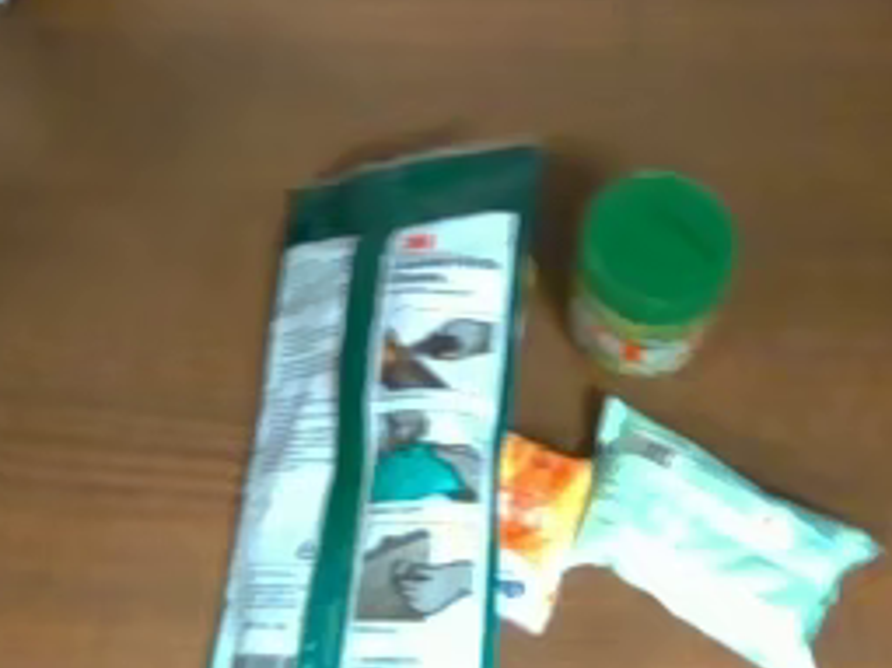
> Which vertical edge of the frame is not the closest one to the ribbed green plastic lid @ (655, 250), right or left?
Left
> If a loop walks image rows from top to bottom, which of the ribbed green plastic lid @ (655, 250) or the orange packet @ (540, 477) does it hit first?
The ribbed green plastic lid
